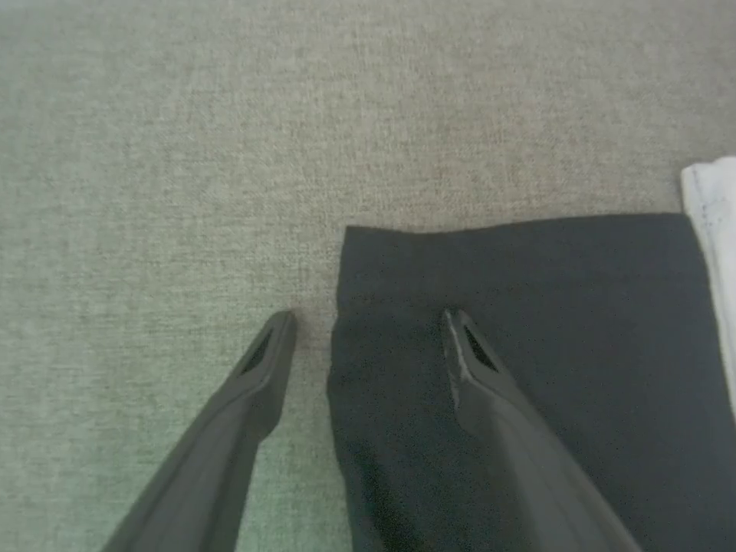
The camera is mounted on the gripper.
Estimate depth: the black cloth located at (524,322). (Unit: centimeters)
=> Roughly 11.5 centimeters
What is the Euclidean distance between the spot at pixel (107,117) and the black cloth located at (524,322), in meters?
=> Roughly 0.162 meters
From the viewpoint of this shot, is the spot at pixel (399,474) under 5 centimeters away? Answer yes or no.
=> No
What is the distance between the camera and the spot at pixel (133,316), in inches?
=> Roughly 4.8 inches
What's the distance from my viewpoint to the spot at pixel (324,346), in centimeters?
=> Roughly 11.7 centimeters
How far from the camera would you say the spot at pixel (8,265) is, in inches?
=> Roughly 5.0 inches
